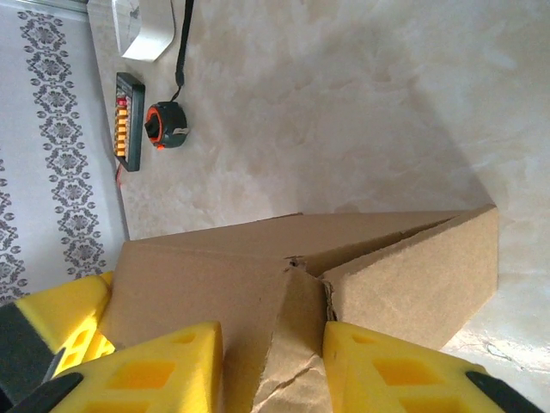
Scanning the image from right to left, would you reach the white clock after or before the gripper?
Answer:
After.
Pushed sideways the short way to the frame's border, which border does the tape measure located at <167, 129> hit, left or right?
Answer:
Left.
Pushing a blind up over this picture from the bottom, which disappears first: the tape measure or the white clock?
Answer:
The tape measure.
To place a caption next to the tape measure outside the gap between the tape measure and the gripper, should it sit to the right or left of the tape measure?
Answer:
Left.
If a tag for the gripper must sit beside it facing the white clock, should it go on the gripper's left or right side?
Answer:
Left.
To move the brown box located at <407, 275> off the picture by the shortest route, should it be slid right or left?
Answer:
Right.
